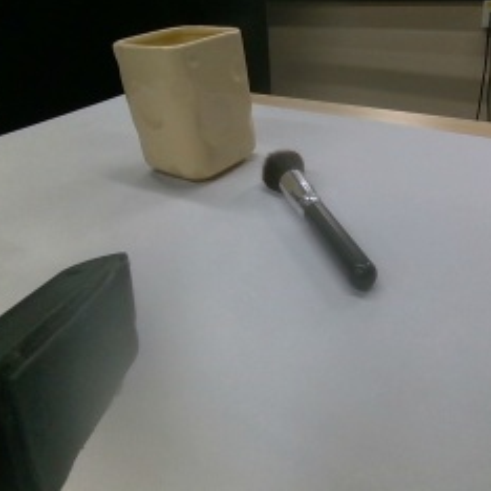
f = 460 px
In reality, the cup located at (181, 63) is 3.8 in wide.
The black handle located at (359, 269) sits 9.7 in from the camera.
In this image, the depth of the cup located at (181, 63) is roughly 12.9 in.
